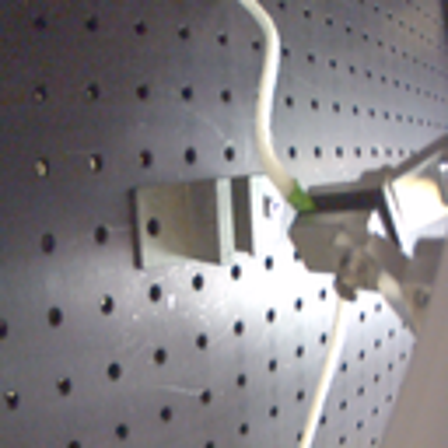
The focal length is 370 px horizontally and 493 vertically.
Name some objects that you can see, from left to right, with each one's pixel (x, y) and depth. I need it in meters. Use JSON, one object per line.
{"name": "metal bracket", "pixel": [176, 225], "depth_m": 0.183}
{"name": "metal bracket", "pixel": [260, 215], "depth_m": 0.181}

